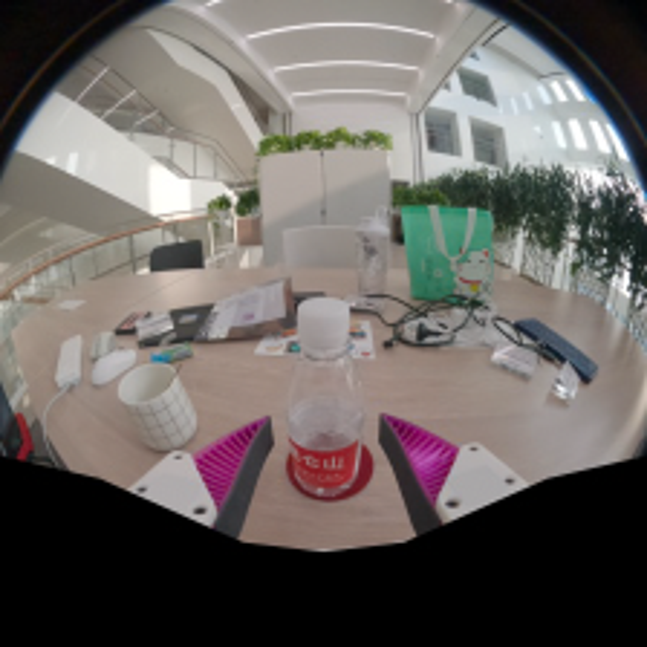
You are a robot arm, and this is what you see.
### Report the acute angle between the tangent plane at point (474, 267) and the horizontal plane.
About 86 degrees

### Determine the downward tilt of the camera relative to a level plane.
About 26 degrees

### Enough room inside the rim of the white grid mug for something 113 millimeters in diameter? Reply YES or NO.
NO

